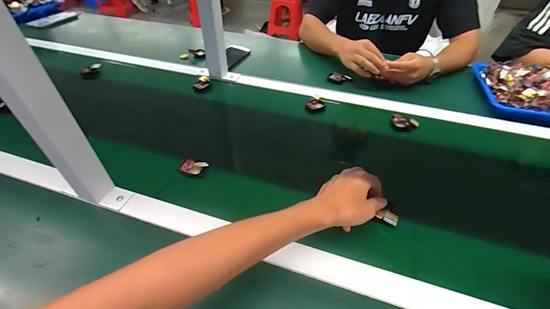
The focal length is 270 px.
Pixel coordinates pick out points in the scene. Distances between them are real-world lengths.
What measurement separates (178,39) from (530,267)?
130.2 cm

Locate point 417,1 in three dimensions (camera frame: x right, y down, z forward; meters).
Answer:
(0.443, -0.477, 0.850)

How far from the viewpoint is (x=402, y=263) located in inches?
15.18

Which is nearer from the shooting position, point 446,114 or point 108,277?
point 108,277

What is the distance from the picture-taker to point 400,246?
0.397m

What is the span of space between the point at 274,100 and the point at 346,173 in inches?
20.51

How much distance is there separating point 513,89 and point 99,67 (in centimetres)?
104.9

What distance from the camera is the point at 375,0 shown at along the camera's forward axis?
0.885 meters

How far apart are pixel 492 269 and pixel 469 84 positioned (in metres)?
0.539

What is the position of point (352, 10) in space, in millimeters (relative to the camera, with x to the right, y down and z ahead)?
(287, -538, 1016)

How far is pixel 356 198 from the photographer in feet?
1.152

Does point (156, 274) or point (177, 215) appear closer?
point (156, 274)

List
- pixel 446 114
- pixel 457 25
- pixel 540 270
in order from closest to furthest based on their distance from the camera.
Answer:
pixel 540 270, pixel 446 114, pixel 457 25

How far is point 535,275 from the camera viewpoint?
1.190ft

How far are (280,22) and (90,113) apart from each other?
225.8cm

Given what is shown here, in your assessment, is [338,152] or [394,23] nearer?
[394,23]

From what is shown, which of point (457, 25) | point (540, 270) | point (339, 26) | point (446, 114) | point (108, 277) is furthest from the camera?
point (339, 26)

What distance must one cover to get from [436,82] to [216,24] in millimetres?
595

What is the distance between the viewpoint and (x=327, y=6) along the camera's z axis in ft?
3.154

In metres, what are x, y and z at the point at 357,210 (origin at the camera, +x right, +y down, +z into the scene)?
(0.105, 0.072, 0.348)

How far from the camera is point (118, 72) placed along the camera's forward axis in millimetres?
762

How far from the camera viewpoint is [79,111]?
865mm

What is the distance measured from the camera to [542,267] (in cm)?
37.2
